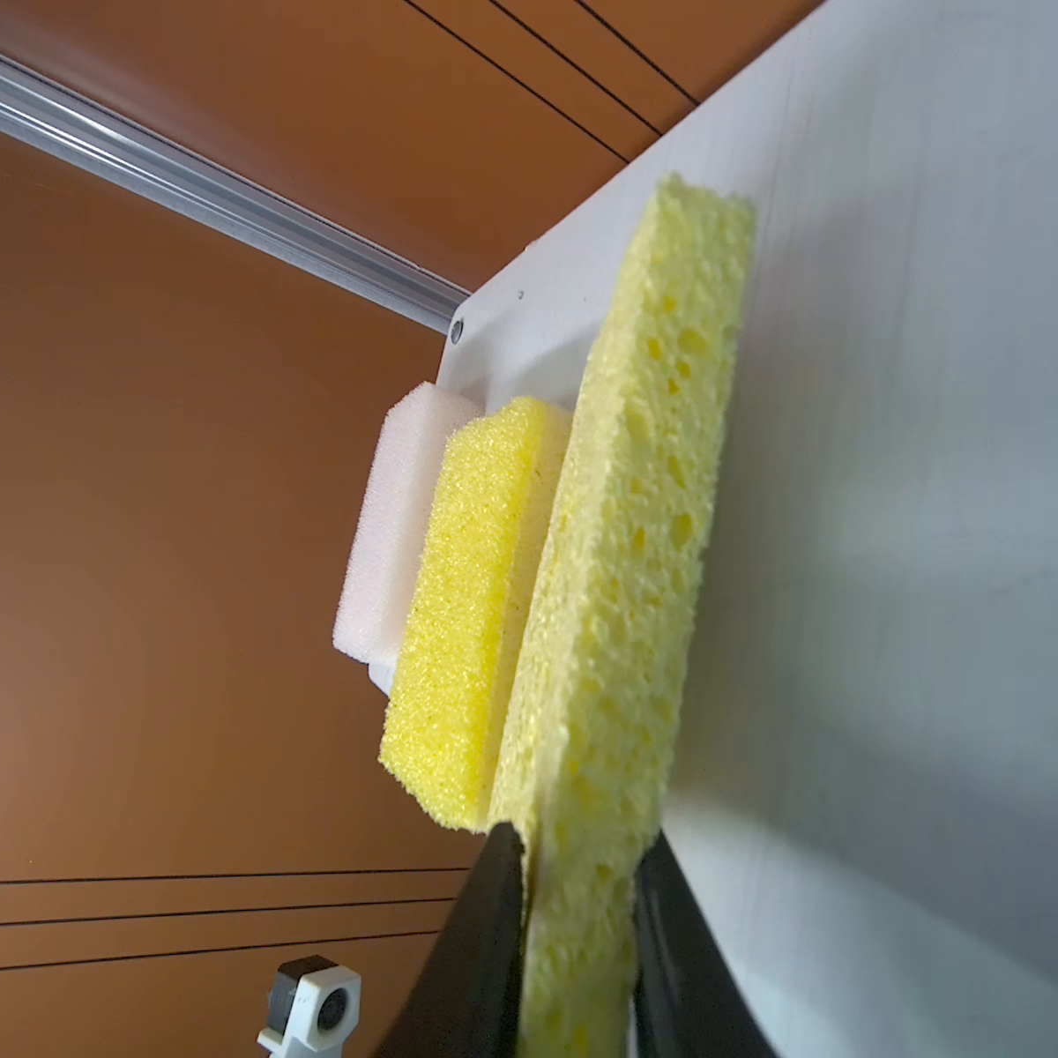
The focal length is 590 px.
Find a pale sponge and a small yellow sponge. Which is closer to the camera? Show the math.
Pale sponge: at (430, 413), depth ≈ 25.0 cm
Small yellow sponge: at (495, 487), depth ≈ 18.2 cm
Comparison: 18.2 < 25.0
Closer: small yellow sponge
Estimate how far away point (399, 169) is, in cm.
49.3
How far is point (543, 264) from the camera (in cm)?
24.9
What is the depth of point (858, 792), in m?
0.090
